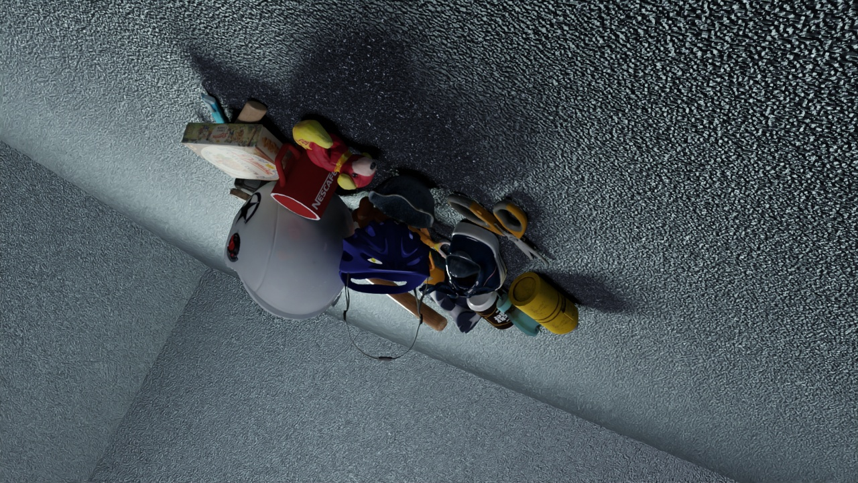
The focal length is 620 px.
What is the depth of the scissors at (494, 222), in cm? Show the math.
Edges: (447, 197), (548, 260)
True span across the view ≈ 18.4 cm
Span in the image = √((548 - 447)² + (260 - 197)²) = 119 px
Depth = focal length × true span / span in the image = 620 × 18.4 / 119 = 95.9 cm
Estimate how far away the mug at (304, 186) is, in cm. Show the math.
Edges: (274, 159), (332, 195)
True span across the view ≈ 11.0 cm
Span in the image = √((332 - 274)² + (195 - 159)²) = 68 px
Depth = focal length × true span / span in the image = 620 × 11.0 / 68 = 100.3 cm
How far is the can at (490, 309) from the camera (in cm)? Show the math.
Edges: (485, 293), (502, 329)
True span across the view ≈ 8.6 cm
Span in the image = √((502 - 485)² + (329 - 293)²) = 40 px
Depth = focal length × true span / span in the image = 620 × 8.6 / 40 = 133.3 cm
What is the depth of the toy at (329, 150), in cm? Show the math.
Edges: (292, 128), (371, 182)
True span across the view ≈ 13.9 cm
Span in the image = √((371 - 292)² + (182 - 128)²) = 96 px
Depth = focal length × true span / span in the image = 620 × 13.9 / 96 = 89.8 cm
